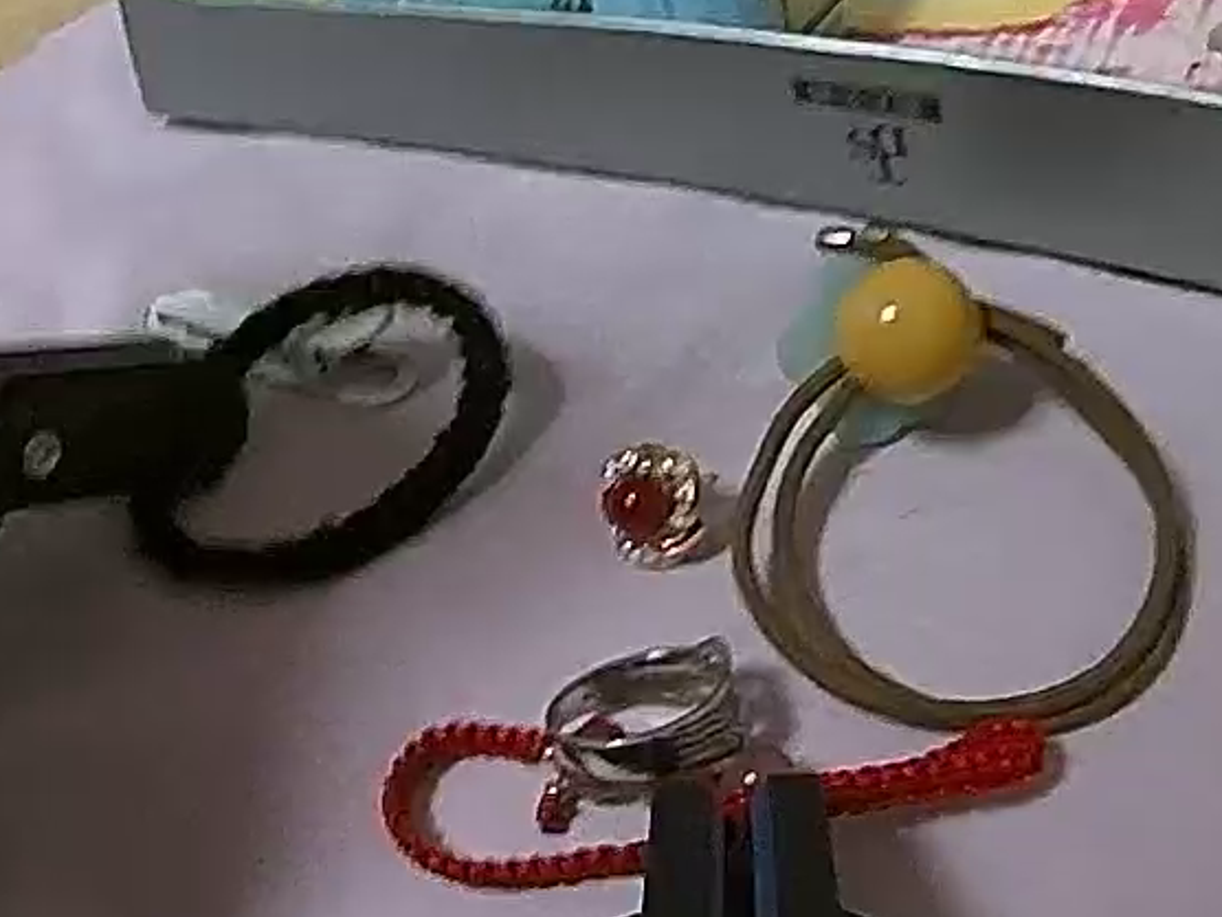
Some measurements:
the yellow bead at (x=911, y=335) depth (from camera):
16.1 centimetres
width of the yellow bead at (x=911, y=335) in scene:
1.8 centimetres
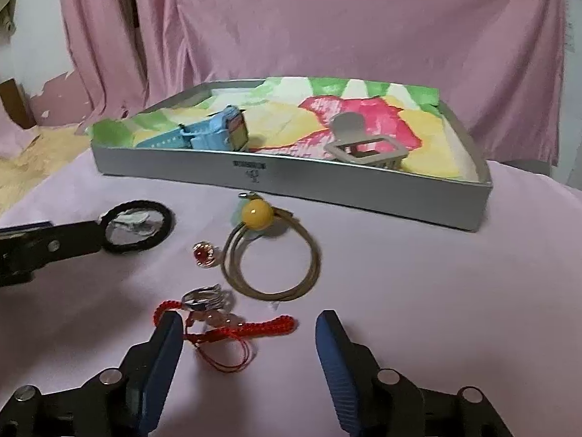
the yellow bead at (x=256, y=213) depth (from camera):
17.0 centimetres
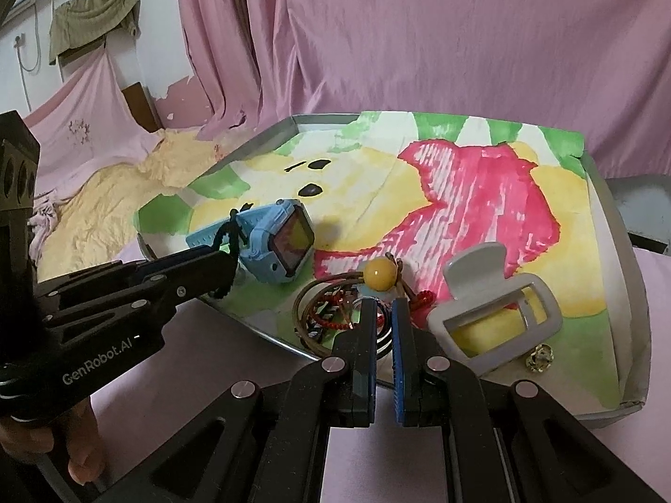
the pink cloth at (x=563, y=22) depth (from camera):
51.7 centimetres
